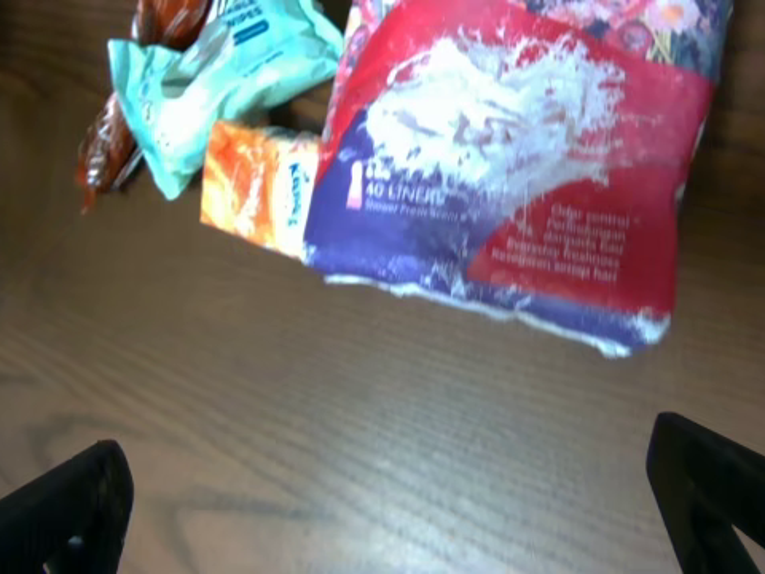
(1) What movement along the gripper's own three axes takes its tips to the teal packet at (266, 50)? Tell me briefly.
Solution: 4.9 cm left, 7.1 cm up and 18.5 cm forward in the hand's frame.
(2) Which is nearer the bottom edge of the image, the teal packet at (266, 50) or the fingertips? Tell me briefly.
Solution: The fingertips are closer to the bottom edge than the teal packet at (266, 50).
